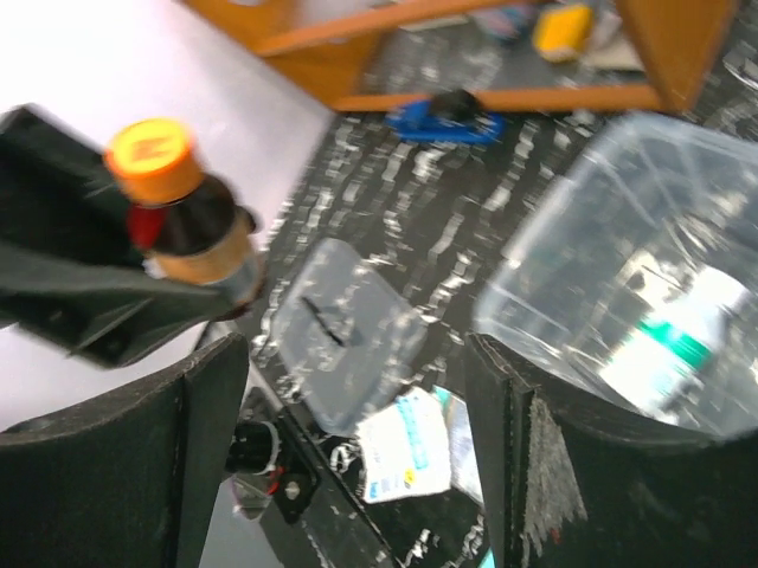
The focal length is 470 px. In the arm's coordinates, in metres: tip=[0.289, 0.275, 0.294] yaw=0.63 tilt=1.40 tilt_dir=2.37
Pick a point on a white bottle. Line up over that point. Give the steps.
White bottle: pixel (669, 346)
Spot straight below the gripper: (628, 431)
Offset right in the picture ~ 0.048 m
Offset up in the picture ~ 0.043 m
Picture right, in the arm's axes = (cos(yaw), sin(yaw)) = (cos(0.63), sin(0.63)) = (0.808, 0.589)
Picture up, in the arm's axes = (-sin(yaw), cos(yaw)) = (-0.589, 0.808)
Move = offset right * picture right + offset up * picture up = 0.048 * (0.808, 0.589) + 0.043 * (-0.589, 0.808) = (0.013, 0.063) m
Target = tip + move = (0.289, 0.275) + (0.013, 0.063) = (0.302, 0.338) m
Distance to move = sqrt(0.013**2 + 0.063**2) = 0.064 m
Lined up to begin with (within 0.02 m)? 0.064 >= 0.02, so no
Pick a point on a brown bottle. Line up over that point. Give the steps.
Brown bottle: pixel (187, 224)
Spot straight below the gripper: (628, 431)
Offset right in the picture ~ -0.055 m
Offset up in the picture ~ 0.052 m
Picture right, in the arm's axes = (cos(yaw), sin(yaw)) = (cos(0.63), sin(0.63)) = (0.808, 0.589)
Picture up, in the arm's axes = (-sin(yaw), cos(yaw)) = (-0.589, 0.808)
Move = offset right * picture right + offset up * picture up = -0.055 * (0.808, 0.589) + 0.052 * (-0.589, 0.808) = (-0.075, 0.010) m
Target = tip + move = (0.289, 0.275) + (-0.075, 0.010) = (0.214, 0.285) m
Distance to move = sqrt((-0.075)**2 + 0.010**2) = 0.076 m
Lined up to begin with (within 0.02 m)? 0.076 >= 0.02, so no
